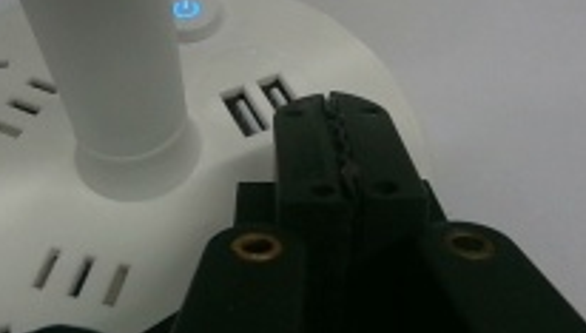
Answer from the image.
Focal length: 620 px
[request] What's the camera's distance to the power button @ 189,9?
[reply] 5.6 in
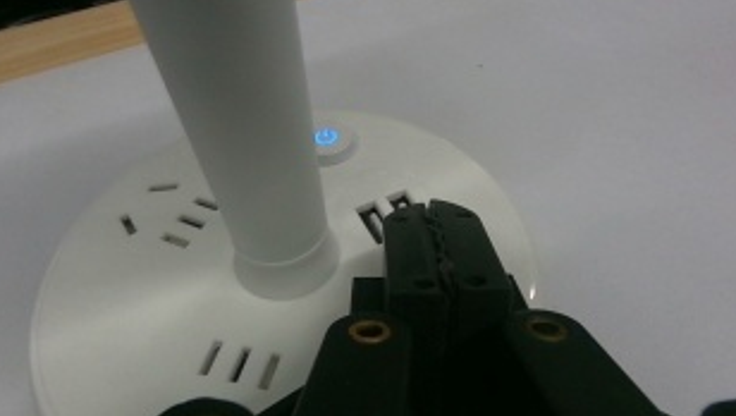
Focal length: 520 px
[request] What's the camera's distance to the straight white stem @ 230,99?
[reply] 3.1 in
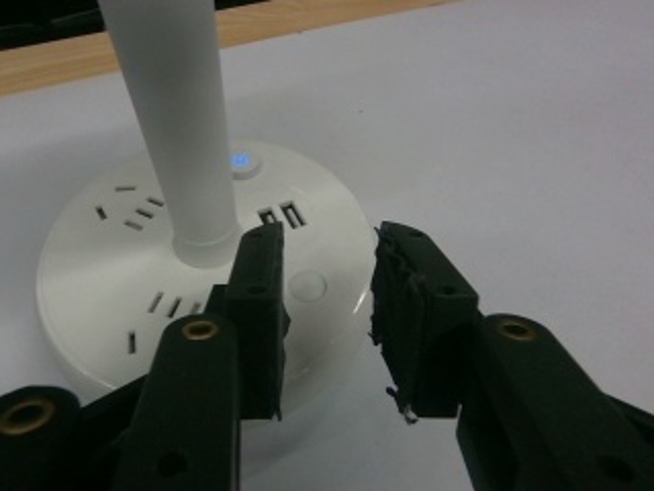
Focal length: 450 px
[request] What's the camera's distance to the plain round button @ 307,283?
[reply] 5.7 in
